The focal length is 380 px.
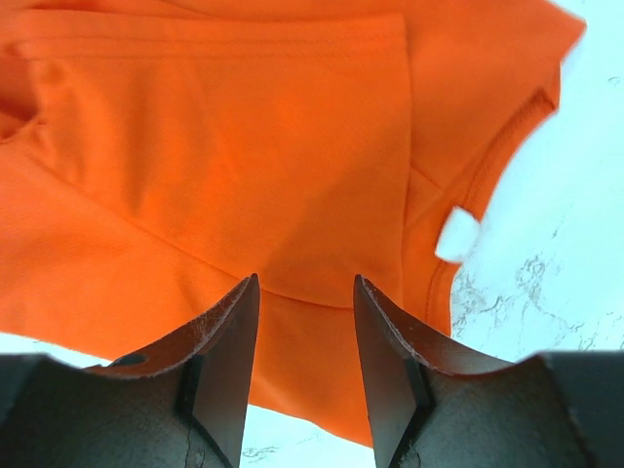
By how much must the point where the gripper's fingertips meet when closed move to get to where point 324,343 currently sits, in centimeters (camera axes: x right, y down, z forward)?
(0.9, 3.6, 4.9)

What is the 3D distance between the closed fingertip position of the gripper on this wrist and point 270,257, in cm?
4.3

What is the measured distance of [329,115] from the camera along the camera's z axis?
6.93 inches

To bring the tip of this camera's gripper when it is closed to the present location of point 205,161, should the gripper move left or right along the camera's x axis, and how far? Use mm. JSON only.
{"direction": "left", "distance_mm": 47}

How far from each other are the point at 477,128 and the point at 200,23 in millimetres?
138

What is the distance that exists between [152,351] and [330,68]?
144mm

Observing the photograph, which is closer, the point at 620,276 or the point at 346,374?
the point at 346,374

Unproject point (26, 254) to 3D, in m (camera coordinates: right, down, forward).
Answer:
(-0.131, 0.009, 0.174)

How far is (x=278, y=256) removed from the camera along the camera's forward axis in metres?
0.19

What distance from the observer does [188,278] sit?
0.607 feet

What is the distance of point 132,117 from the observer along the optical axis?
0.550 ft

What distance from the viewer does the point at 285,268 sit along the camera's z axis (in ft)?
0.62

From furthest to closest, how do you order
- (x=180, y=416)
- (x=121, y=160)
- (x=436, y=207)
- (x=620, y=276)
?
1. (x=620, y=276)
2. (x=436, y=207)
3. (x=121, y=160)
4. (x=180, y=416)

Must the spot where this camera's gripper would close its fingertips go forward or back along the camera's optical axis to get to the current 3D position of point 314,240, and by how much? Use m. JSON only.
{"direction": "forward", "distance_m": 0.038}

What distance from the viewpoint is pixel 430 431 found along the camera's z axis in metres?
0.06

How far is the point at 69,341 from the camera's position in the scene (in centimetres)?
18.5

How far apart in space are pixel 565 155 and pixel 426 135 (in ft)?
0.27

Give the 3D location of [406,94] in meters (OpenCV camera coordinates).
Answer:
(0.044, -0.065, 0.176)

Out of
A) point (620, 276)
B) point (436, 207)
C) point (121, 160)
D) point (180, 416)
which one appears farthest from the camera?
point (620, 276)

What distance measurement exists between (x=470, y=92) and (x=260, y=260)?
0.424ft

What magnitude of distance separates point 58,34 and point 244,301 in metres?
0.14

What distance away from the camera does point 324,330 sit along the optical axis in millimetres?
198

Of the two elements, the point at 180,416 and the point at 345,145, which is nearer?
the point at 180,416

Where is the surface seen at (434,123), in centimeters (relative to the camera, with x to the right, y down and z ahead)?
(6.0, -5.4, 18.3)

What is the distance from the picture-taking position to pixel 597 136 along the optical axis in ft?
0.66

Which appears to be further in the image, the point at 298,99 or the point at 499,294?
the point at 499,294
